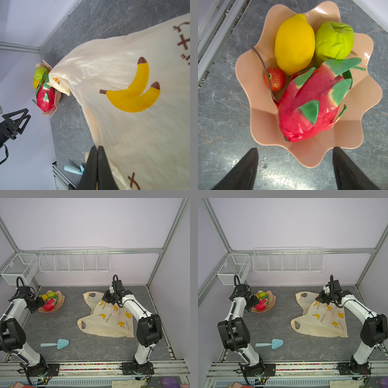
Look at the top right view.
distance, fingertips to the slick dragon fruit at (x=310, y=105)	5.3 cm
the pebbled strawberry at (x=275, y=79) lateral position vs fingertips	left by 2.6 cm
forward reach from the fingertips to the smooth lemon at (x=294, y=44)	9.9 cm
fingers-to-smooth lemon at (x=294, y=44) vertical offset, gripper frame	up by 7.8 cm
